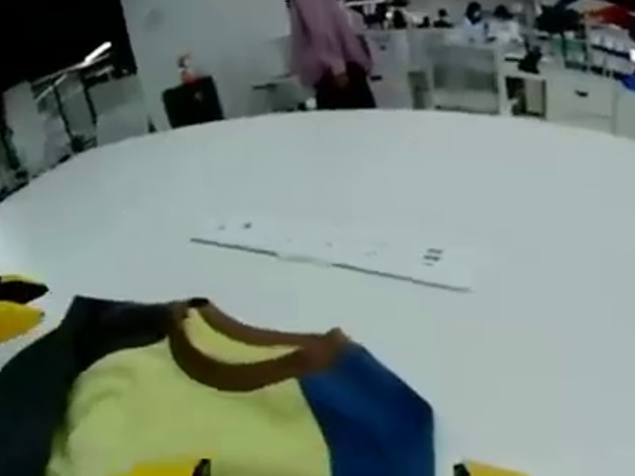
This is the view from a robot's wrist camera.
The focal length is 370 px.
Between the shirt at (197, 421) and the long white flat strip at (336, 251), the one more in the foreground is the shirt.
From the viewpoint of this photo, the table at (614, 282) is 22.3 cm away.
In the real scene, the table at (614, 282) and the long white flat strip at (336, 251) are separated by 24.0 cm, point to point.
The distance from the camera to pixel (340, 70) is 154.2 cm.
The depth at pixel (80, 412) is 19.3 cm.
Pixel (258, 23) appears at a camera distance of 266.0 cm.
The depth at pixel (409, 73) is 196.9 cm.
The depth at pixel (481, 344) is 20.2 cm.
